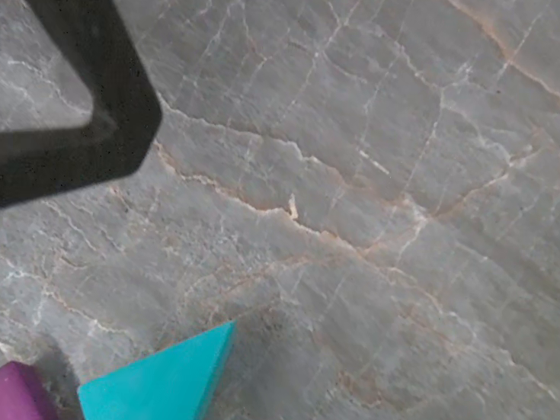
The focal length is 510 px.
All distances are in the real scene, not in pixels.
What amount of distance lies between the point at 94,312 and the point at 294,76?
9.9 cm

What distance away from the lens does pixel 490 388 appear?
0.152 meters

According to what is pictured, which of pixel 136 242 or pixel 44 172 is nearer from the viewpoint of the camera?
pixel 44 172

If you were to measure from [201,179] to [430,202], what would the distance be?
0.244 ft

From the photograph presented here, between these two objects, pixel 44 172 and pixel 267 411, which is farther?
pixel 267 411

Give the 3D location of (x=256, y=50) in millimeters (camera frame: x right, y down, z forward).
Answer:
(-9, -50, 188)

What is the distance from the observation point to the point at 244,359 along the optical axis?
149mm

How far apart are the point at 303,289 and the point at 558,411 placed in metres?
0.082

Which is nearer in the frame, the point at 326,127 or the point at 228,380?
the point at 228,380

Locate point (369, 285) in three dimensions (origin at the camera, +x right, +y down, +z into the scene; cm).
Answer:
(2.7, 2.3, 16.1)

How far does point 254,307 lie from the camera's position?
15.5cm

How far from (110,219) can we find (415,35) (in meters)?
0.120

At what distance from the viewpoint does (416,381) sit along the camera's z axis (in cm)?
15.1

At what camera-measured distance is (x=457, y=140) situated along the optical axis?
18.1 centimetres

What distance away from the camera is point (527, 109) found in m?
0.187

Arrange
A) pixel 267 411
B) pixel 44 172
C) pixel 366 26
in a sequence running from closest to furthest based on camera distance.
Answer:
pixel 44 172 → pixel 267 411 → pixel 366 26

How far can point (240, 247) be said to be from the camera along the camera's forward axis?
162 mm

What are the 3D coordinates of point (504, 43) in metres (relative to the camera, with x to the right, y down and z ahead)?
(0.076, -0.051, 0.195)

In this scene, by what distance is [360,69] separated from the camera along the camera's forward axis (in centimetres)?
18.8

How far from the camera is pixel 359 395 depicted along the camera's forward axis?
0.486 ft

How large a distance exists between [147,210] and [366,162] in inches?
2.87

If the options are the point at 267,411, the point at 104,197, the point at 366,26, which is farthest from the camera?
the point at 366,26

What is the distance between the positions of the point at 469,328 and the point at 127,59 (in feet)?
0.399
